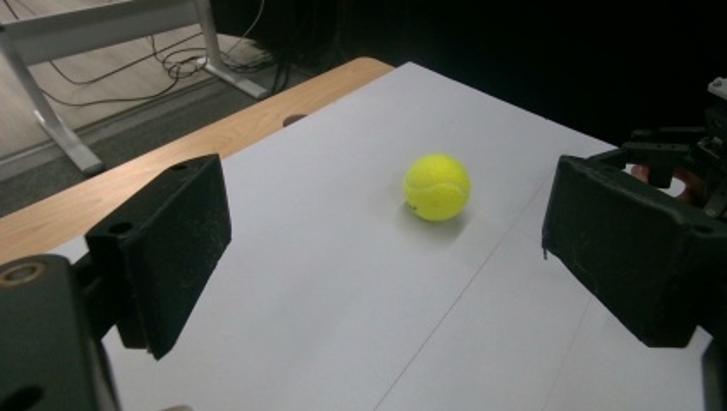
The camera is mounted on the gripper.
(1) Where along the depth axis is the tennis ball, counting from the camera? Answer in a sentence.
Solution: The image puts the tennis ball at a depth of 0.348 metres.
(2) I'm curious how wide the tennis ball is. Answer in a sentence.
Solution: The true width of the tennis ball is 0.064 metres.
